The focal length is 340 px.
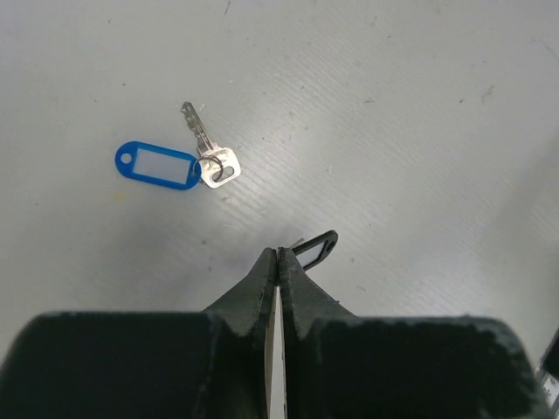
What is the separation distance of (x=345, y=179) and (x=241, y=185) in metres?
0.07

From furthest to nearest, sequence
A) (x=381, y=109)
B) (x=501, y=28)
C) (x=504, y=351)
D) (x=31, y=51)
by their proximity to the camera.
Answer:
(x=501, y=28) → (x=381, y=109) → (x=31, y=51) → (x=504, y=351)

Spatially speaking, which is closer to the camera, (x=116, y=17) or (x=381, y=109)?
(x=116, y=17)

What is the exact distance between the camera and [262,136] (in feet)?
0.70

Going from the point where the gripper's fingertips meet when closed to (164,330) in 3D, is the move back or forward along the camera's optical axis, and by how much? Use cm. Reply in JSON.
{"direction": "back", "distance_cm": 11.6}

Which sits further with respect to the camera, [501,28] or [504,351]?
[501,28]

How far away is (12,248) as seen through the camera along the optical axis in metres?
0.18

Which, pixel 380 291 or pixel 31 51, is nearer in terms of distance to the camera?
pixel 31 51

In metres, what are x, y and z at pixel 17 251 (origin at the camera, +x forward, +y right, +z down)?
(0.184, -0.143, 0.021)

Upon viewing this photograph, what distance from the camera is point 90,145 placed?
19.1 cm

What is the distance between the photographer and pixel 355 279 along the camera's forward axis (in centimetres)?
23.2

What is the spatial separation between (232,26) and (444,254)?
21.1 cm

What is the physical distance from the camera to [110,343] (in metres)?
0.03

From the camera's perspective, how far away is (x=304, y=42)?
8.64 inches

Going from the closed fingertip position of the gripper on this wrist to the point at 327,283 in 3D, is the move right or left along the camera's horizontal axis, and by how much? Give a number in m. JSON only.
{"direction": "right", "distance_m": 0.032}

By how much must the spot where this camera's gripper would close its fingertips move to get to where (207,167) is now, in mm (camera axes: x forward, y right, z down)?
(56, -44, -46)

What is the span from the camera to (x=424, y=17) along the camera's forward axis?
24.0cm

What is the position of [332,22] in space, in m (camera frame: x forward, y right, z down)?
(0.224, 0.034, -0.126)

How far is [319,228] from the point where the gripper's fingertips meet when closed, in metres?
0.08

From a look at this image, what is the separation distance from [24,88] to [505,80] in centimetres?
31.9

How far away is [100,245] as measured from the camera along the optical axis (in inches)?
7.63

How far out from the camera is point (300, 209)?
0.22m

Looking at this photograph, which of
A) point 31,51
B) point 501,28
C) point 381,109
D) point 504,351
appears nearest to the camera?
point 504,351

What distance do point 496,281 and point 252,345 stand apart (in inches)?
10.77

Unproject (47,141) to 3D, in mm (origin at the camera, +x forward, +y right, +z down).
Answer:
(186, -128, -39)

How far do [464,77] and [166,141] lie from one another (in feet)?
0.71
